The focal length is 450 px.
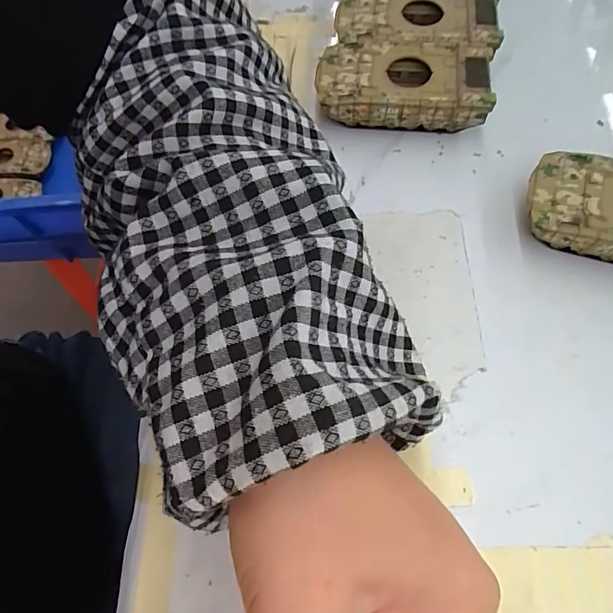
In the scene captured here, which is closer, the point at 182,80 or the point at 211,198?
the point at 211,198

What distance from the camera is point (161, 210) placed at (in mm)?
155

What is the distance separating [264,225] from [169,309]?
42 mm

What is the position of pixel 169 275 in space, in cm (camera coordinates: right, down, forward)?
(-4.4, -1.0, 14.2)

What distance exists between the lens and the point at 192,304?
0.136 m

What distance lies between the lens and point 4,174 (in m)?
0.513

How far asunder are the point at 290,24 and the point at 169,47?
0.471ft

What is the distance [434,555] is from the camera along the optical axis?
121mm

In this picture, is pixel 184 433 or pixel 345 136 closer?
pixel 184 433

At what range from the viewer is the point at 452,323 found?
0.718 ft

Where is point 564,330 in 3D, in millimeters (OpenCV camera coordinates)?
(125, 11, 216)

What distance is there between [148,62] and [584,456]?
0.255 meters

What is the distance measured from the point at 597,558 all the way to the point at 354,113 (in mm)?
240

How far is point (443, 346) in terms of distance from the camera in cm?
21.5

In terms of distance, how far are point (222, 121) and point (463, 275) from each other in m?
0.138

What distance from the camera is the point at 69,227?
1.616 ft

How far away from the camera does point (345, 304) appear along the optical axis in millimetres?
142

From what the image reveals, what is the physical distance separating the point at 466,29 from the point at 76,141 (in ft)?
0.749

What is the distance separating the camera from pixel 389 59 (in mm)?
260

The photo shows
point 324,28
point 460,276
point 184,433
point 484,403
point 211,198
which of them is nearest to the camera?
point 184,433

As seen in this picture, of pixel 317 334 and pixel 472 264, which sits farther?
pixel 472 264

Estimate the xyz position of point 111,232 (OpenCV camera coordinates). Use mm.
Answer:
(-86, -33, 197)

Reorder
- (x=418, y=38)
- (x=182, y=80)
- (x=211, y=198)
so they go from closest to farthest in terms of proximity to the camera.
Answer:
(x=211, y=198) → (x=182, y=80) → (x=418, y=38)
